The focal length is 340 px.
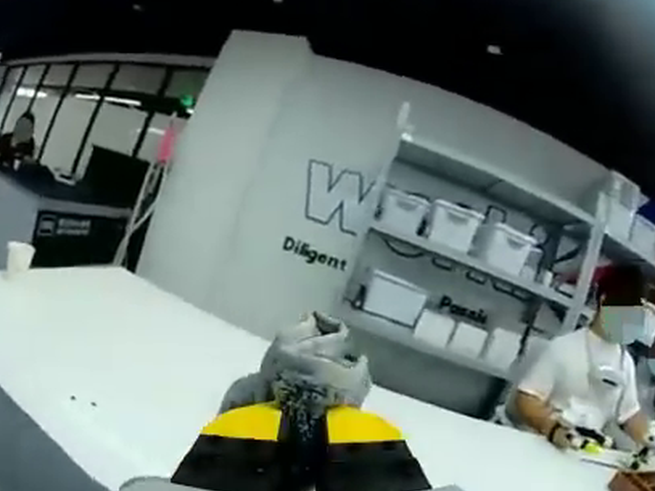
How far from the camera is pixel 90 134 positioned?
3354 mm

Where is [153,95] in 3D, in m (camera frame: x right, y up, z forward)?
(-1.951, 1.741, 3.268)

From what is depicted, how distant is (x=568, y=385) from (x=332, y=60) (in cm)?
278.9

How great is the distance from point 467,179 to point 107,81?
4302 millimetres

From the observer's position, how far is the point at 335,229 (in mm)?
2606

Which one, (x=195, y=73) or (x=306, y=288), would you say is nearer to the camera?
(x=306, y=288)

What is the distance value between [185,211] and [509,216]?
2.58 m

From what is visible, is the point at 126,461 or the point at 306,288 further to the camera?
the point at 306,288

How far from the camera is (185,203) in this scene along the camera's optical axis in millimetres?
2525

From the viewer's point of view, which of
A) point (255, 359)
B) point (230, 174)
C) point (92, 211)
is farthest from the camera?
point (230, 174)

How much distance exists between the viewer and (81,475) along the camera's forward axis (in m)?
0.23

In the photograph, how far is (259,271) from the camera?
2638 millimetres

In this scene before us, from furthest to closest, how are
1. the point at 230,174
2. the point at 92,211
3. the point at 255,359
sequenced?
the point at 230,174 → the point at 92,211 → the point at 255,359

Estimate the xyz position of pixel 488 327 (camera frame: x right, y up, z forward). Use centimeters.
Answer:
(128.7, -63.9, 243.8)

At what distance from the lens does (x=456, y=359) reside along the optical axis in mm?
1838

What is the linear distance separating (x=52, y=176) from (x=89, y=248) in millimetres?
850

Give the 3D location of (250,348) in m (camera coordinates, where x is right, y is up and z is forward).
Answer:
(-0.197, -0.268, 0.840)

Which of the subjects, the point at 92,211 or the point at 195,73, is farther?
the point at 195,73

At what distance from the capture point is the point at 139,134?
10.751ft

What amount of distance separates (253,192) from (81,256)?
4.763ft

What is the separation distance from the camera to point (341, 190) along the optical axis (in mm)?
2612

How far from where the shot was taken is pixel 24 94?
3.54 m

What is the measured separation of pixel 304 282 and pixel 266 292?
317 mm
